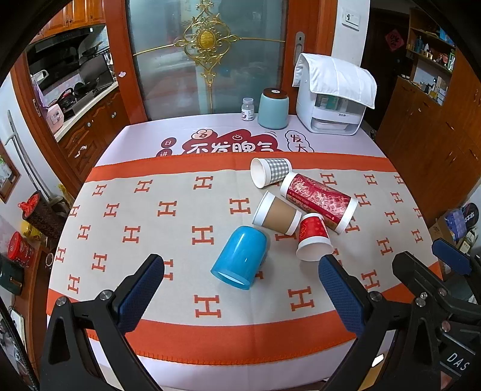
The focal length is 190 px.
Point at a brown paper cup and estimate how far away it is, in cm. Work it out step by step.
Pixel: (274, 215)
Endpoints: (258, 206), (297, 225)
Size in pixels = √((297 − 258)² + (225 − 206)²) = 43 px
True size ≈ 8.8 cm
Depth = focal length × true size / size in pixels = 190 × 8.8 / 43 = 38.9 cm
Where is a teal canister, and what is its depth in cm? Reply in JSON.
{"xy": [273, 114], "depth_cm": 60.3}
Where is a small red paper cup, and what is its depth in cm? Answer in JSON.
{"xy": [314, 242], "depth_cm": 30.8}
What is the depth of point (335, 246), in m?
0.37
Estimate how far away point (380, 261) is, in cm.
34.0
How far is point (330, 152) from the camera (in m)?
0.58
